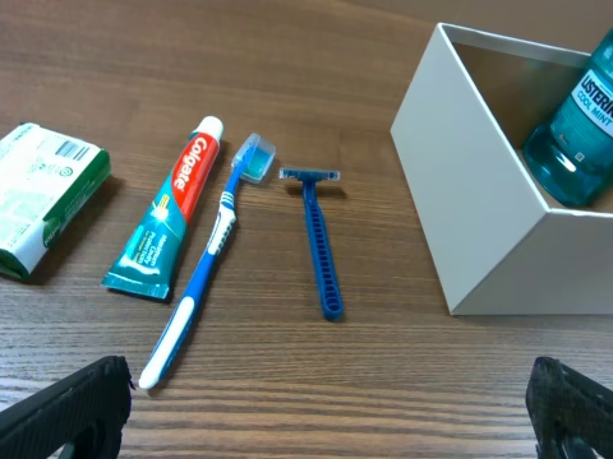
- If I poke the toothpaste tube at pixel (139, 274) on its left side, will it slide toward the centre of the photo?
- yes
- To hold on to the toothpaste tube with a single half-width crop, which side should I cut away, left or right?
- right
